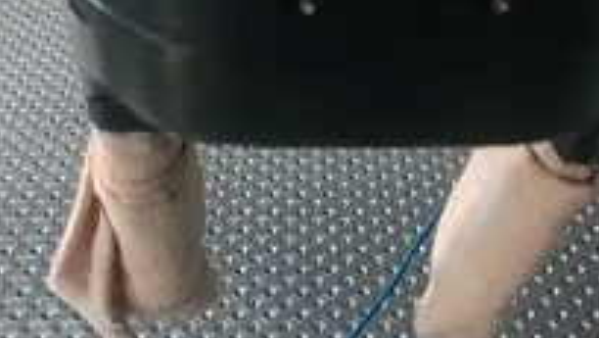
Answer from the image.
Estimate the camera's range to the point at (242, 227). Answer in mm. Digits only.
=> 617
Which is the more distant of the point at (69, 57) and the point at (415, 195)?
=> point at (69, 57)
Estimate how far from the lens the point at (518, 304) is. Answer in mm. Digits only.
=> 567
Could you check which is nearer to the camera, the point at (74, 183) or the point at (389, 301)?
=> point at (389, 301)
depth of the point at (368, 242)
Answer in mm. Digits only.
=> 605
Between the point at (368, 242) and the point at (389, 301), how far is it (mm)? Digits only.
=> 50
Taking depth into account, what's the distance between the point at (415, 195) and the point at (242, 227) (mm)? Digits only.
=> 128
